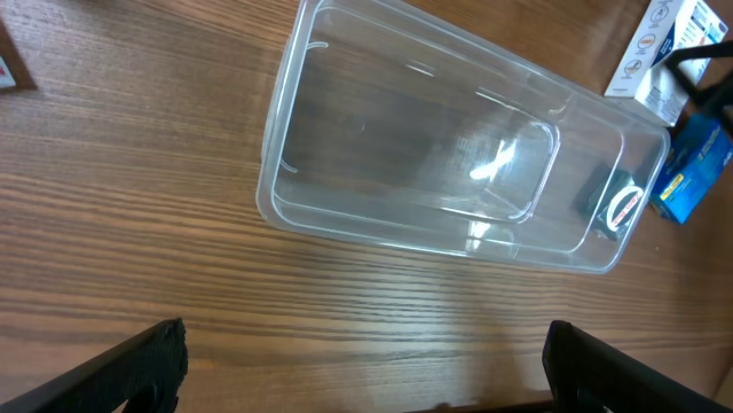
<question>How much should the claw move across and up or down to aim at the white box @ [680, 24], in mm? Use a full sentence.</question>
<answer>To aim the arm at the white box @ [680, 24], jog it 297 millimetres right and 74 millimetres up.</answer>
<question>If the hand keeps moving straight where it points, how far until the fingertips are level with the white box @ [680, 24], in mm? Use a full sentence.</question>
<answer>The fingertips would come level with the white box @ [680, 24] after a forward move of 320 millimetres.</answer>
